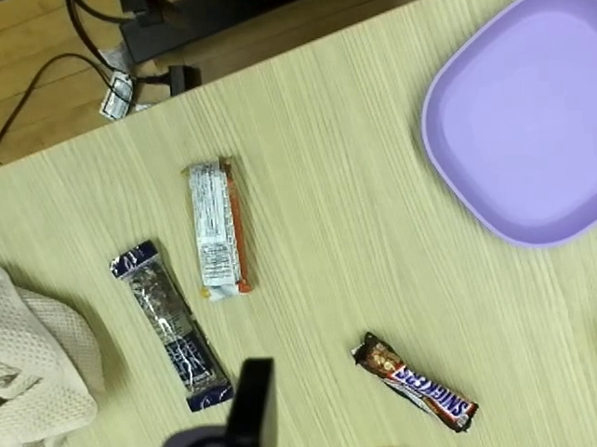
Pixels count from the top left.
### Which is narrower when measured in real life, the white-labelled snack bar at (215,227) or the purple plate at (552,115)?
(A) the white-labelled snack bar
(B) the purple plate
A

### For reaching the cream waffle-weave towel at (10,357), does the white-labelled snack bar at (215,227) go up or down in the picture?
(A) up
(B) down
B

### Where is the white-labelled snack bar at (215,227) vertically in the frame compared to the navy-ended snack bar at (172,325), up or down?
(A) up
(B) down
A

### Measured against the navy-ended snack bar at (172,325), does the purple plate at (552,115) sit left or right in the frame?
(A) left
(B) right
B

